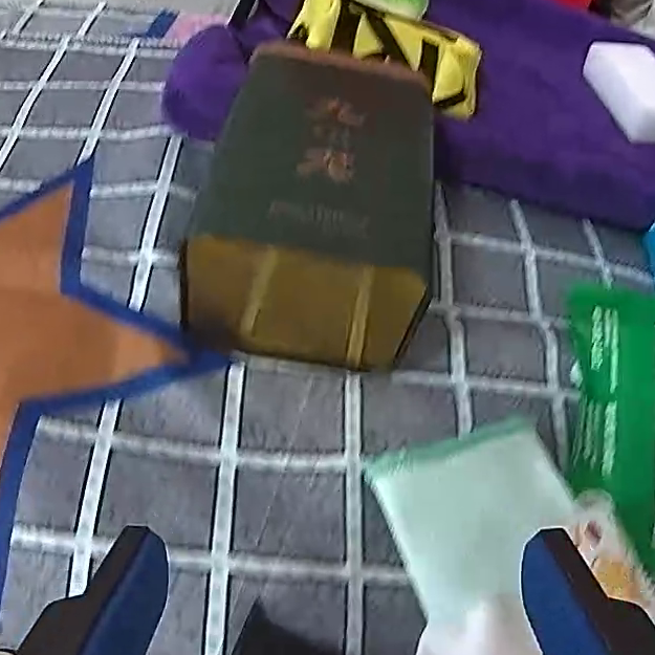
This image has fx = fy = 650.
1. If a wiper moved rightward across the whole photo, which would it pass later, the green packet at column 624, row 411 or the mint-and-white glove? Format: JSON
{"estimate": "the green packet"}
2. Suppose someone at the camera is told the mint-and-white glove is leftward of the white sponge. Were they told the truth? Format: JSON
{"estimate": "yes"}
3. Should a centred tool travel away from or towards the right side of the frame to grab the white sponge? Format: JSON
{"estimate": "towards"}
